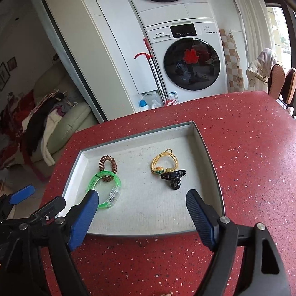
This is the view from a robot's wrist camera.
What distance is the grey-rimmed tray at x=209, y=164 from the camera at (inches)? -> Roughly 8.0 inches.
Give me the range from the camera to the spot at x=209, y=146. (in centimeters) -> Roughly 26.5 centimeters.
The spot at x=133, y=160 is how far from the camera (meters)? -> Roughly 0.297 meters.
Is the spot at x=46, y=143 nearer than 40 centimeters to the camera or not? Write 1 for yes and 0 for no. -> 0
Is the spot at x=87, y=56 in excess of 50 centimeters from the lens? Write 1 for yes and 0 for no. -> 1
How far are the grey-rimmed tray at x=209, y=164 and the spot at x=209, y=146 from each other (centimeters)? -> Roughly 7.4 centimeters.
